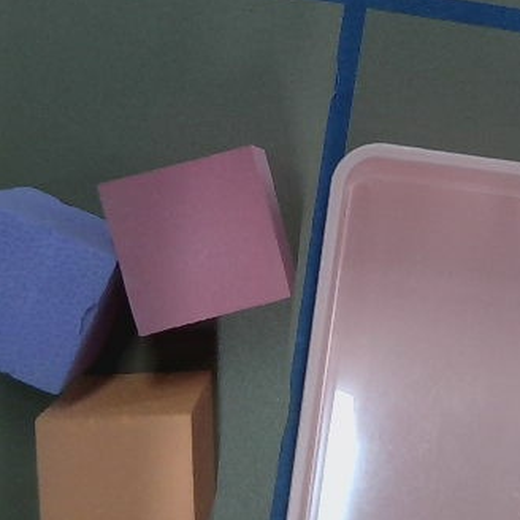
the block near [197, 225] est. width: 6.2 centimetres
